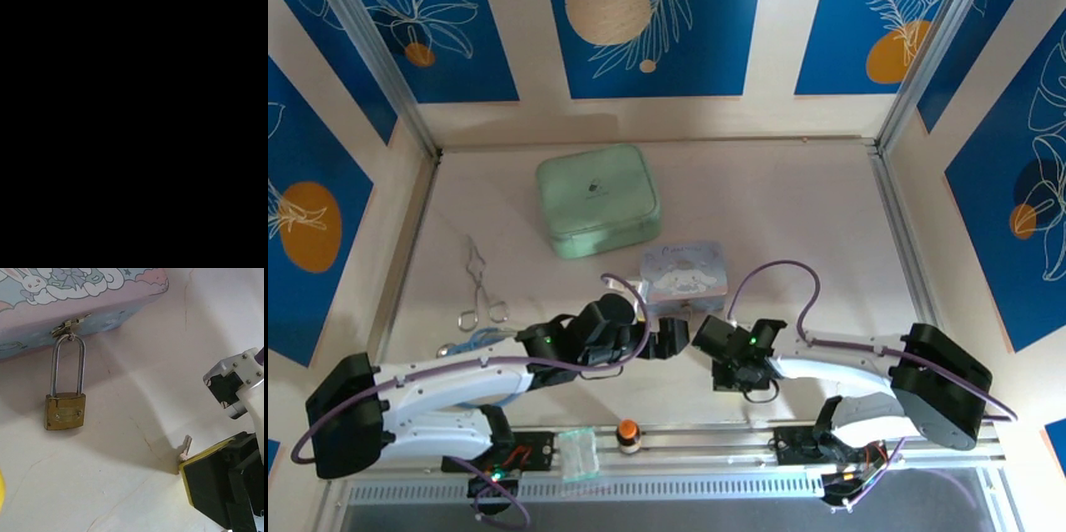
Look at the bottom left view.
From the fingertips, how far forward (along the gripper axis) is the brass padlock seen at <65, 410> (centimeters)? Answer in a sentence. The approach depth from the fingertips to the brass padlock seen at <65, 410> is about 10.5 cm.
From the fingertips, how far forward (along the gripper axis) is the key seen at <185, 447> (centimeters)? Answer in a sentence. The approach depth from the fingertips to the key seen at <185, 447> is about 15.3 cm.
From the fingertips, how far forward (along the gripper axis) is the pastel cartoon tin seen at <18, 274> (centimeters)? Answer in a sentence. The approach depth from the fingertips to the pastel cartoon tin seen at <18, 274> is about 9.6 cm.
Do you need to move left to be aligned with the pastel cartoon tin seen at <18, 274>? yes
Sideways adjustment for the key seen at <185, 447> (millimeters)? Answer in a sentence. The side-to-side move that centers the gripper on the key seen at <185, 447> is 45 mm right.
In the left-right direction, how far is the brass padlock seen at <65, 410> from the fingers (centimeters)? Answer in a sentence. For the fingers to line up with the brass padlock seen at <65, 410>, the hand should shift 5.7 cm left.
